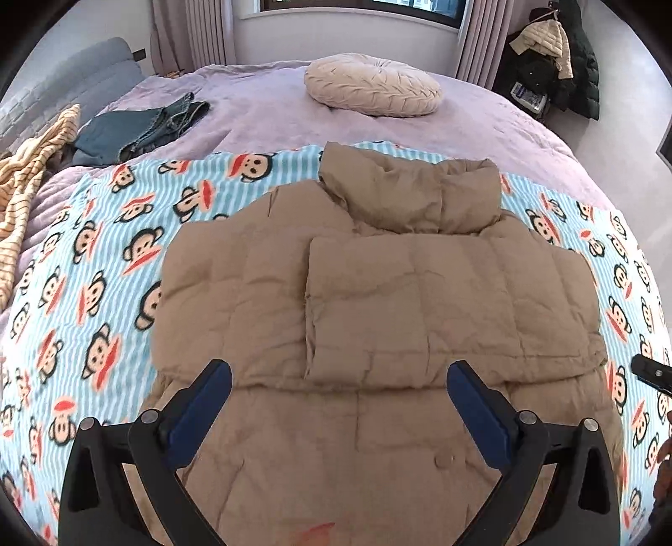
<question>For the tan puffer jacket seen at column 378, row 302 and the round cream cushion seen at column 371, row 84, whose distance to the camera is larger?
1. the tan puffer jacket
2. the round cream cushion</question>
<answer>2</answer>
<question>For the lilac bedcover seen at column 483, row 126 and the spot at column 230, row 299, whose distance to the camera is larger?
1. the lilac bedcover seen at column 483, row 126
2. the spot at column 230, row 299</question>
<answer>1</answer>
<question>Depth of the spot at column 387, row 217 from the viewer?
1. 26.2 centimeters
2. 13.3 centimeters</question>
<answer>1</answer>
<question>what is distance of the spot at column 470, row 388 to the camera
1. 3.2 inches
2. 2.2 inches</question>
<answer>1</answer>
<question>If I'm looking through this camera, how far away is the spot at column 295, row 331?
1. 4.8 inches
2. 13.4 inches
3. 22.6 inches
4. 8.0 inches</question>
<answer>4</answer>
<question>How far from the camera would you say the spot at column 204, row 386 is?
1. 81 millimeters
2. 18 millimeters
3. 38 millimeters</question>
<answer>1</answer>
